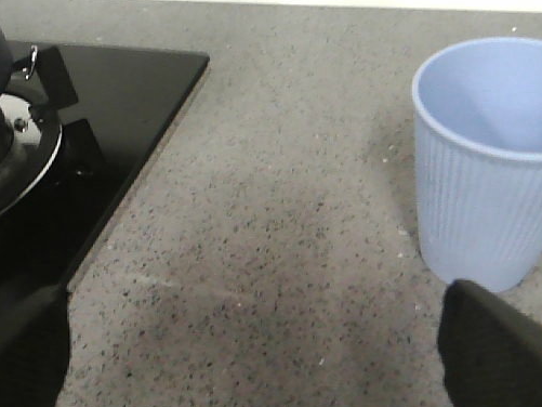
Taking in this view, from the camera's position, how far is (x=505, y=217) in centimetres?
22.2

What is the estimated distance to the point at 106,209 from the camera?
34.1 cm

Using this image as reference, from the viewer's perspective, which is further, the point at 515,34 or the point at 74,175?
the point at 515,34

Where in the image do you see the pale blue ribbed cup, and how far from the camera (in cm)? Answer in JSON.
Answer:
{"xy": [501, 168], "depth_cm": 20.0}

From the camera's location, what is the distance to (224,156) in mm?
375

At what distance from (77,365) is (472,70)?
244mm

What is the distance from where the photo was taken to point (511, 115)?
0.263 meters

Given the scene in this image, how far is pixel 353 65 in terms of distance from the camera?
43.6 cm

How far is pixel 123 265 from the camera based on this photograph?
1.037 ft

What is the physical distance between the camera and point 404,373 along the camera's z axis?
0.256m

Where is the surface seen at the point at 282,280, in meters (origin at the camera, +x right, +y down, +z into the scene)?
(0.007, 0.043, 0.298)

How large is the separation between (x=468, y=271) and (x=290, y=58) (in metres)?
0.258

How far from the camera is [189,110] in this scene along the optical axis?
0.418 metres

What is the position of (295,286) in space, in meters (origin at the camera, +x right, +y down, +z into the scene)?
(0.014, 0.045, 0.294)

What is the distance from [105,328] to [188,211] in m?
0.089

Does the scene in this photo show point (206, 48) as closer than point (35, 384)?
No

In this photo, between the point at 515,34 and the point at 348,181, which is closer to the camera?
the point at 348,181

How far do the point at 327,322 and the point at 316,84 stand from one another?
214 mm
